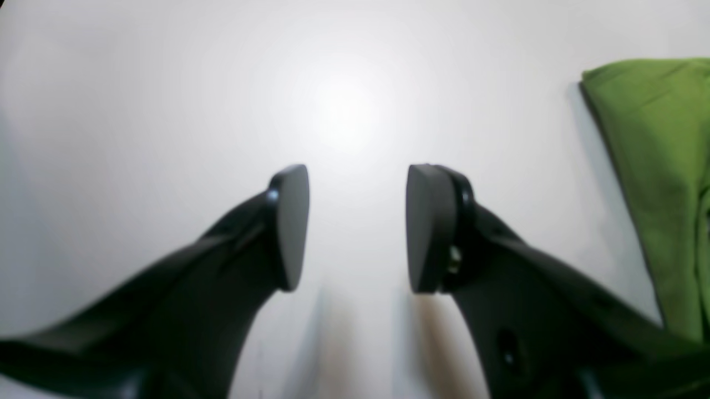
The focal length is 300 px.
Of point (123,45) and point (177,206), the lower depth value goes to point (177,206).
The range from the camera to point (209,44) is 9.4 in.
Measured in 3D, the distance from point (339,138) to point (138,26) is 8.1 in.
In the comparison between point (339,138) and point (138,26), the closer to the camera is point (339,138).
